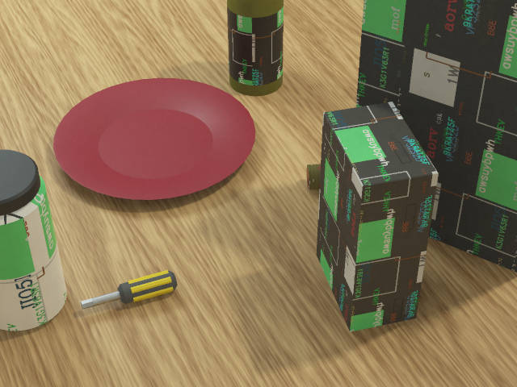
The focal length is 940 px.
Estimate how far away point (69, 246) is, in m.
0.893
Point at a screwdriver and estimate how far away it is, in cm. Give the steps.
Position in the image: (137, 289)
Opposite edges: (81, 305), (176, 279)
Size in the image = √((176 − 81)² + (305 − 279)²) = 98 px
Actual size ≈ 8.6 cm
Distance = focal length × actual size ÷ size in the image = 940 × 8.6 ÷ 98 = 82.5 cm
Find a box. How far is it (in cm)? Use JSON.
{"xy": [373, 214], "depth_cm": 72.3}
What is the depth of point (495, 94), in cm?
76.6
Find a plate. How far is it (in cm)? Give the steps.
Position in the image: (154, 139)
Opposite edges: (54, 139), (254, 139)
Size in the image = 254 − 54 = 200 px
Actual size ≈ 21.3 cm
Distance = focal length × actual size ÷ size in the image = 940 × 21.3 ÷ 200 = 100.1 cm
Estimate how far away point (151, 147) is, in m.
1.003
